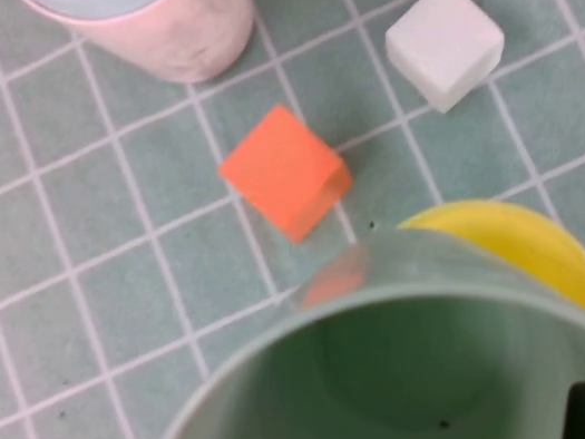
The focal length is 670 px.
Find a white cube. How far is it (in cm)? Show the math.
Pixel: (444, 44)
Opposite edges: (409, 79), (482, 11)
Size in the image = √((482 - 409)² + (79 - 11)²) = 100 px
Actual size ≈ 4.0 cm
Distance from the camera = focal length · actual size / size in the image = 670 · 4.0 / 100 = 26.8 cm
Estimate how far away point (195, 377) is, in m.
0.298
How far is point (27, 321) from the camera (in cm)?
31.0
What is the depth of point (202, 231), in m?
0.306
